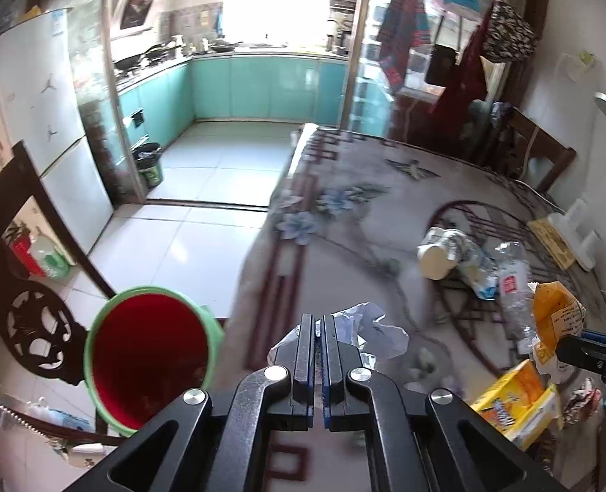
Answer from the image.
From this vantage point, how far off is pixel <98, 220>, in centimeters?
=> 128.7 centimeters
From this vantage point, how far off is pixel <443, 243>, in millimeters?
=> 315 millimeters
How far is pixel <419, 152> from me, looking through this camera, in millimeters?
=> 607 millimeters
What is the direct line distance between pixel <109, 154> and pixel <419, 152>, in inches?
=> 68.0 inches
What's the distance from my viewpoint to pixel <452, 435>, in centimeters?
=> 4.5 centimeters
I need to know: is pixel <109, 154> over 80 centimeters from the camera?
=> Yep
